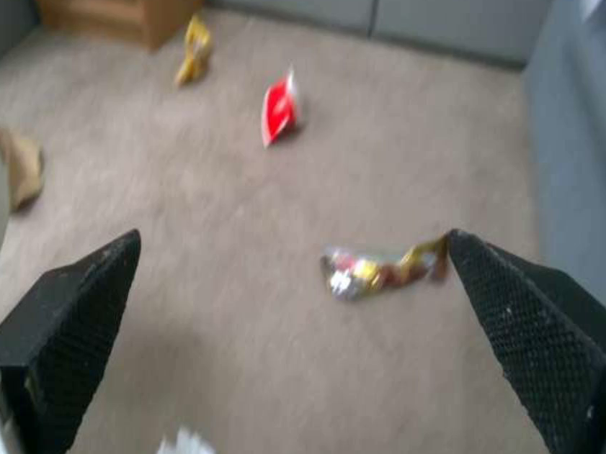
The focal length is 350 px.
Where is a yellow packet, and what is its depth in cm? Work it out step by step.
Pixel: (194, 47)
Edges: (184, 49), (209, 55)
Size in pixels = sqrt((209 - 184)**2 + (55 - 49)**2) = 26 px
True size ~ 6.7 cm
Depth = focal length * true size / size in pixels = 350 * 6.7 / 26 = 90.2 cm
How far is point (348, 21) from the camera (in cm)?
107.1
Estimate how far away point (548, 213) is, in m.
0.56
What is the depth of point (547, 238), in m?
0.55
